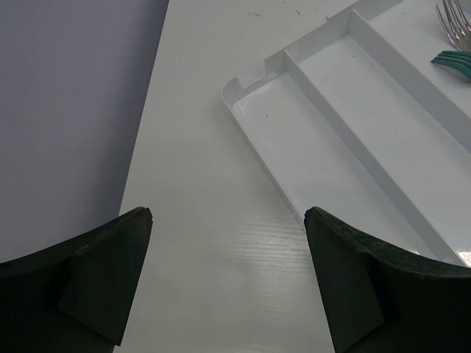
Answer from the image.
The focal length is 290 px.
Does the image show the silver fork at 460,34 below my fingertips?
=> No.
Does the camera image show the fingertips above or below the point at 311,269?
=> Above.
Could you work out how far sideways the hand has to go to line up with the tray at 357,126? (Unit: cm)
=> 12.2 right
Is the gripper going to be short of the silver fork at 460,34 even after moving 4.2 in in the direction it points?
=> Yes.
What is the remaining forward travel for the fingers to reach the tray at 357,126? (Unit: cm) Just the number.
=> 13.3
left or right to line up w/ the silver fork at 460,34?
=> right
